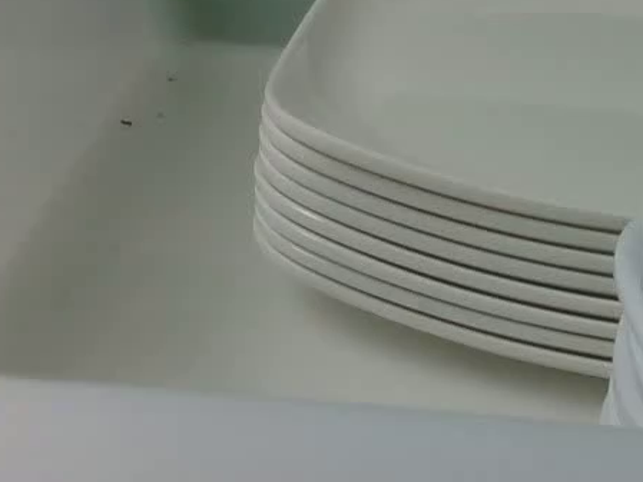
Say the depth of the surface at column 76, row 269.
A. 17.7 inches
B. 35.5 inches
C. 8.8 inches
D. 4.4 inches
A
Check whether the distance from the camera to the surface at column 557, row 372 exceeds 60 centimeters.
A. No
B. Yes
A
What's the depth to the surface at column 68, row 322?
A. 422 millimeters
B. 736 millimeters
A
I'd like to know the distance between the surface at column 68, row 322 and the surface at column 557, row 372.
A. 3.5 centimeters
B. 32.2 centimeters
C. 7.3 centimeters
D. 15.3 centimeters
D
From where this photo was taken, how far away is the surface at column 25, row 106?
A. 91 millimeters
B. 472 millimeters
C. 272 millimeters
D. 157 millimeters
B
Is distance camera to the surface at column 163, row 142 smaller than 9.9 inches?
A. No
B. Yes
A
